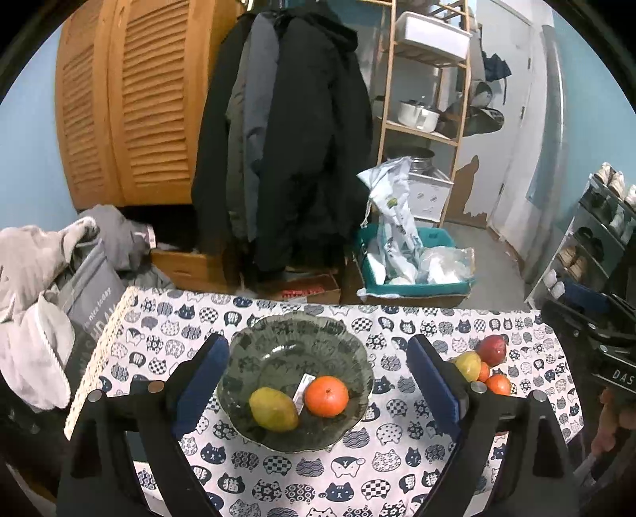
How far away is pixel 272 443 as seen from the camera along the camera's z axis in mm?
285

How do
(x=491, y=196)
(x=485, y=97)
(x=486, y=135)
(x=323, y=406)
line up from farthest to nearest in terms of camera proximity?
(x=491, y=196)
(x=486, y=135)
(x=485, y=97)
(x=323, y=406)

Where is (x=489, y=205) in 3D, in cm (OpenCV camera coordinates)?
(142.8, -51.8, 158.8)

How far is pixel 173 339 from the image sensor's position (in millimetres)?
408

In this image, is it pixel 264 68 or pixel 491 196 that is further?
pixel 491 196

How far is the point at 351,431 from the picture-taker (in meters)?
0.314

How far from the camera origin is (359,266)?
682 mm

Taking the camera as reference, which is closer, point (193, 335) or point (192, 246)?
point (193, 335)

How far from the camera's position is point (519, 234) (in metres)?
1.381

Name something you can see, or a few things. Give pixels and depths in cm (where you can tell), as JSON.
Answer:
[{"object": "small white packet", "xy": [301, 388]}, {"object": "dark green glass bowl", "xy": [254, 338]}, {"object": "yellow-green mango", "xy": [273, 409], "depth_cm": 29.7}, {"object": "wooden shelf", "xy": [428, 135], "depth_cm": 66.9}, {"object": "cat-print tablecloth", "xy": [398, 449], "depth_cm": 27.5}]

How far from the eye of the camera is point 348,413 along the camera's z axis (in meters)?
0.332

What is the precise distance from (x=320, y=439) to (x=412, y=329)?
11.10 inches

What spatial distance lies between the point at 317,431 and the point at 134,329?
407 millimetres

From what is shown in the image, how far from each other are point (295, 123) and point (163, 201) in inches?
19.81

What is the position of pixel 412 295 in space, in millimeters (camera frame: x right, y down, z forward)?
(257, 73, 616)

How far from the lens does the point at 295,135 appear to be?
1.572 feet

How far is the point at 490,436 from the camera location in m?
0.045

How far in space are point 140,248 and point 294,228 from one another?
0.552m
